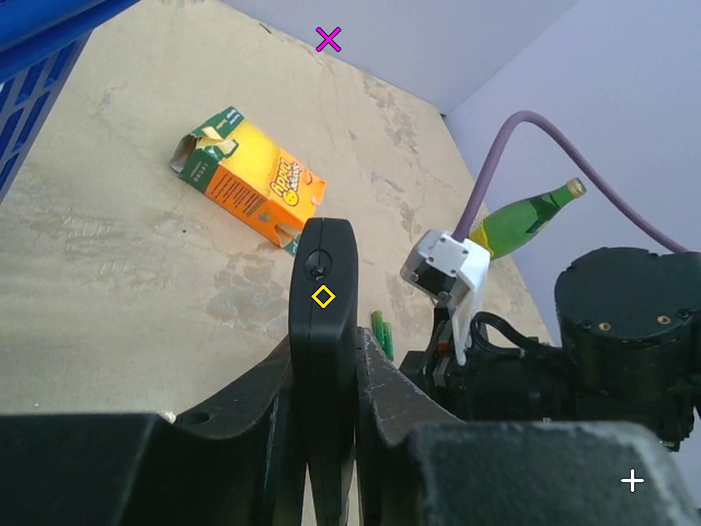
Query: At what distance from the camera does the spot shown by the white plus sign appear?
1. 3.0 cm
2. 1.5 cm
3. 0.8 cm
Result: 1
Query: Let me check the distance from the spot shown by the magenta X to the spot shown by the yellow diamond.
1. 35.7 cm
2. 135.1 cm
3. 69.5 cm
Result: 3
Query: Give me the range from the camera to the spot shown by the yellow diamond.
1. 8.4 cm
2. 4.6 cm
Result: 1
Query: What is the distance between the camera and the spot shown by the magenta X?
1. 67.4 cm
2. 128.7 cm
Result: 1
